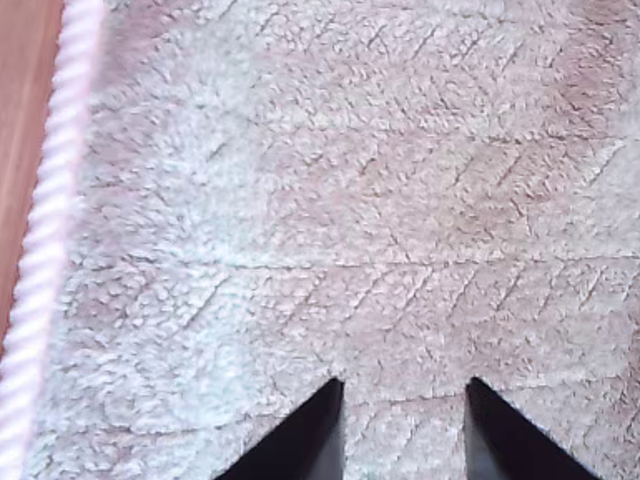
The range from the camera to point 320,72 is 232 mm.
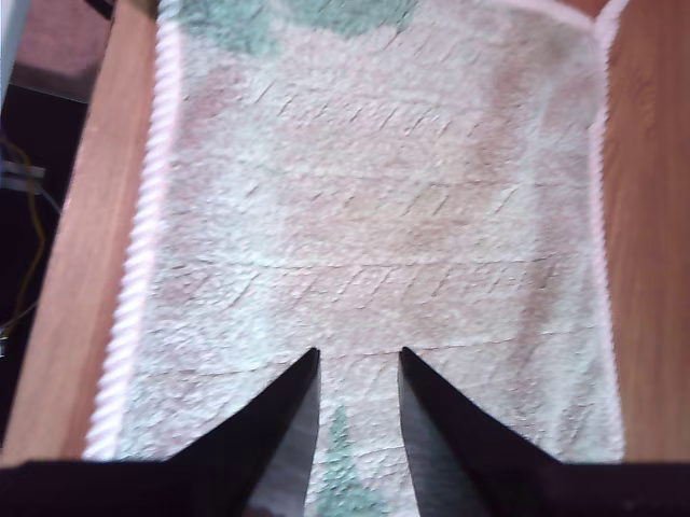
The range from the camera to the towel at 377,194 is 240 mm.
